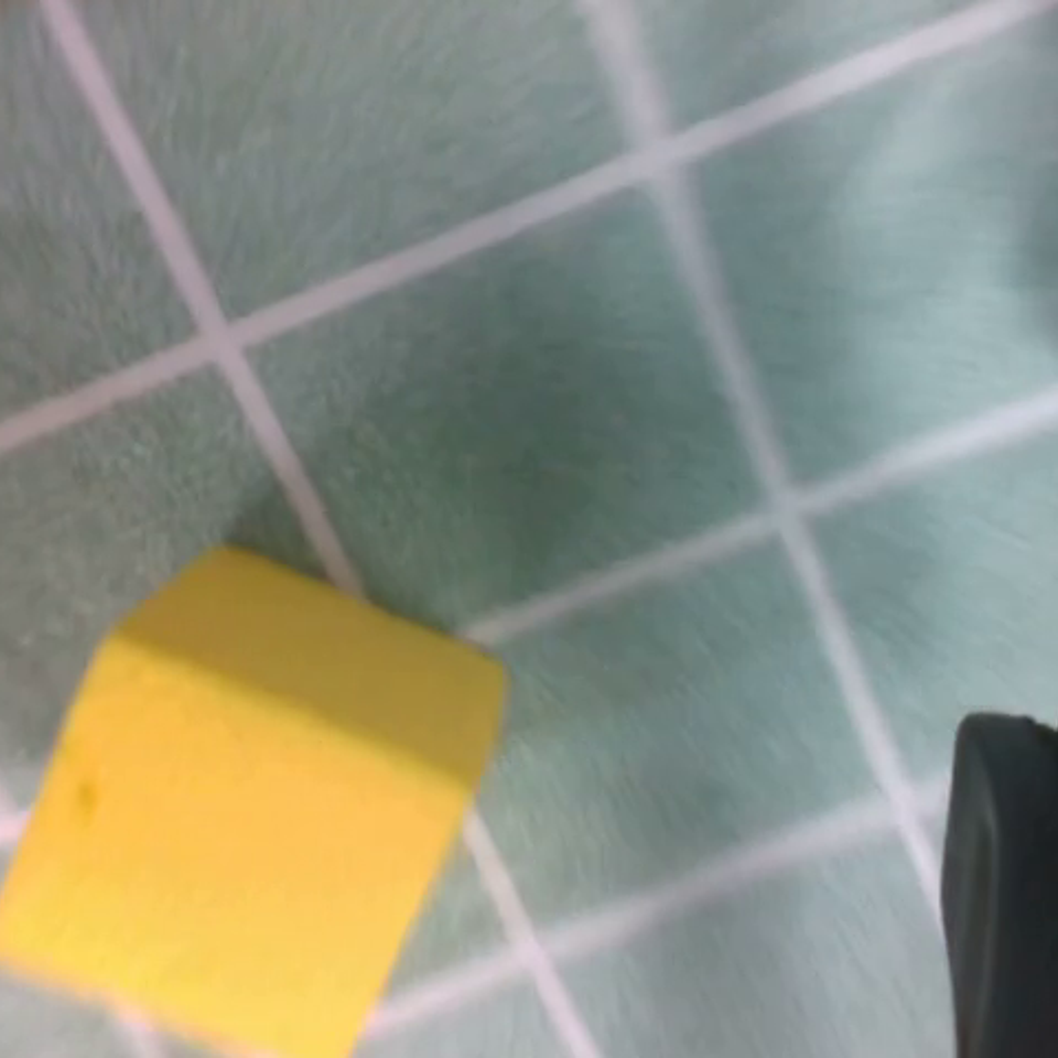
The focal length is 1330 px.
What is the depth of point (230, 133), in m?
0.14
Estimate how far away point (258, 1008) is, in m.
0.12
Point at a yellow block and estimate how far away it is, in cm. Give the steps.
Pixel: (245, 827)
Opposite edges: (61, 735), (435, 879)
Size in pixels = sqrt((435 - 61)^2 + (879 - 735)^2) = 401 px
True size: about 3.4 cm
Depth = focal length * true size / size in pixels = 1330 * 3.4 / 401 = 11.3 cm
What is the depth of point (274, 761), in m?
0.12
